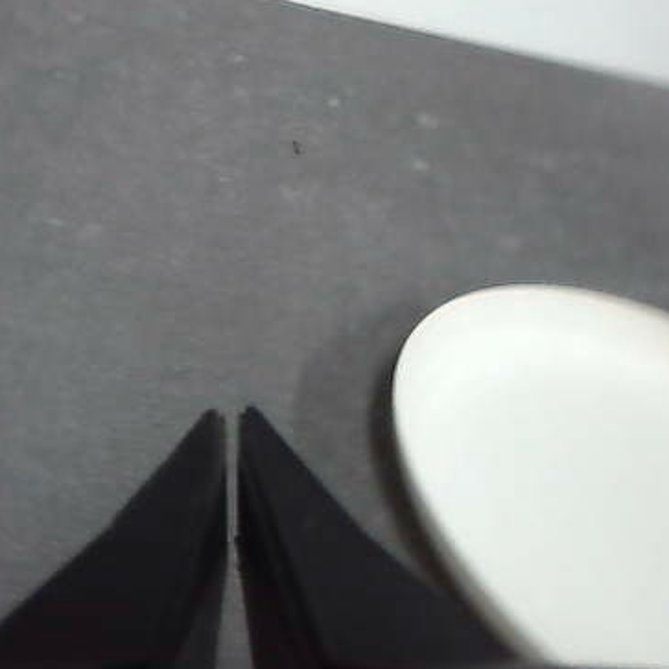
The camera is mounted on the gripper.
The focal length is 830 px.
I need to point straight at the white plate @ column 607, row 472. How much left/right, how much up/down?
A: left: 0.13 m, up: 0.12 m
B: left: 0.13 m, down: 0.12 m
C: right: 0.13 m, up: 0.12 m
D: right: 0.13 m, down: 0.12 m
D
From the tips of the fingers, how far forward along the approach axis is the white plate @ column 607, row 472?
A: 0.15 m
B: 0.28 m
A
